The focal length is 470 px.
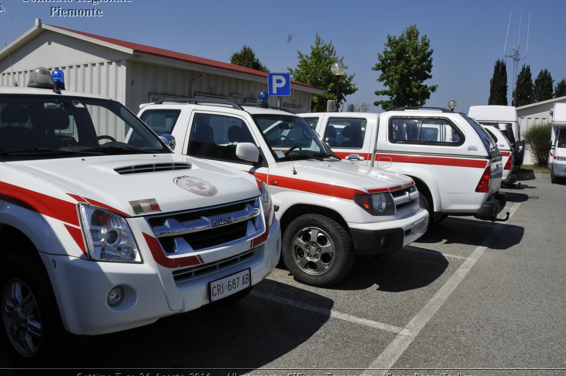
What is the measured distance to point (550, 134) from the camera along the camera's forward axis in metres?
23.0

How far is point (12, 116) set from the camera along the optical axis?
148 inches

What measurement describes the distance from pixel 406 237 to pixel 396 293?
0.62 metres

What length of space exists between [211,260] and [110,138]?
177 centimetres

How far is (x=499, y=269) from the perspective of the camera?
6.30m

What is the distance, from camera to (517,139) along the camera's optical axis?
17583 millimetres

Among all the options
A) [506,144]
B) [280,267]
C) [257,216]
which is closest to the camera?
[257,216]

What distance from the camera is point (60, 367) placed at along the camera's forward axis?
2918mm

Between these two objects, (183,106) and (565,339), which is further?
(183,106)

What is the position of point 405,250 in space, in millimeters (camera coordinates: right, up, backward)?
(1810, -923, -7015)

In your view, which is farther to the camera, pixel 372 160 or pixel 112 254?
pixel 372 160

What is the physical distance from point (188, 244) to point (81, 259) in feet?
2.20

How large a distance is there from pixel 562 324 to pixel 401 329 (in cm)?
161

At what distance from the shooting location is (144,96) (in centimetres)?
1156

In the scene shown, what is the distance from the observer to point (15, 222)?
296 centimetres

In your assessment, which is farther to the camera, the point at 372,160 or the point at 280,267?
the point at 372,160

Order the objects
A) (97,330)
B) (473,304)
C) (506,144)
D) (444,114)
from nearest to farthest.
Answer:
(97,330) < (473,304) < (444,114) < (506,144)

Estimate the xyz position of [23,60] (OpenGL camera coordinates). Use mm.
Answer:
(-7571, 3722, -13675)

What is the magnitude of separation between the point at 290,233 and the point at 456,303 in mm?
1866

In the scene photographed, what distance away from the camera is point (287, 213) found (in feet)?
17.6

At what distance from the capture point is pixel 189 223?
3142 mm

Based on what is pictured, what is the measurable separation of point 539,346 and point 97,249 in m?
3.56

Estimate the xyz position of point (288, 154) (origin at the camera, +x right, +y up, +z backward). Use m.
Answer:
(0.06, 0.41, -5.76)
